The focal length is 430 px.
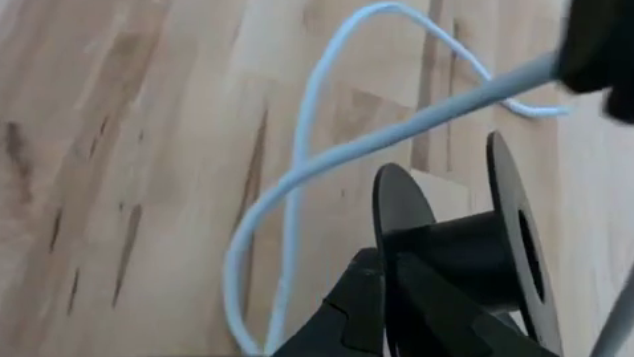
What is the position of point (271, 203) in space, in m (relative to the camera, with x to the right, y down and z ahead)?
(-0.018, 0.010, 0.175)

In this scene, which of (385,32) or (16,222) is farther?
(385,32)

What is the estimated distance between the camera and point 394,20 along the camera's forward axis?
0.729ft

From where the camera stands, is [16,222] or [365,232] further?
[365,232]

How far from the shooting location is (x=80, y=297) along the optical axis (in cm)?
14.8

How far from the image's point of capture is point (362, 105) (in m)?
0.202

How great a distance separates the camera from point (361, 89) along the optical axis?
0.204 m

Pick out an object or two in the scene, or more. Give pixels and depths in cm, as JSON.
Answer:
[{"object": "small black spool", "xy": [462, 252], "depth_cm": 10.5}]

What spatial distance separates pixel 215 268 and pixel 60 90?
0.087m

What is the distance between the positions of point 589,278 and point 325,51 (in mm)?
176

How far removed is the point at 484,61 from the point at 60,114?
20.2 cm

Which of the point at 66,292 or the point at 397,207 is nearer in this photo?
the point at 397,207

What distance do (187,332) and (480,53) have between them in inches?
7.86

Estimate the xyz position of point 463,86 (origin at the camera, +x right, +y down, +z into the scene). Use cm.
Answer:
(7.7, -4.8, 22.2)

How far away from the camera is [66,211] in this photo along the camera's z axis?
155 millimetres

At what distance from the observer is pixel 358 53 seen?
0.209 meters

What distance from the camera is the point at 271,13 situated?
7.98 inches

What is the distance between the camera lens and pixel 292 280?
0.553 feet
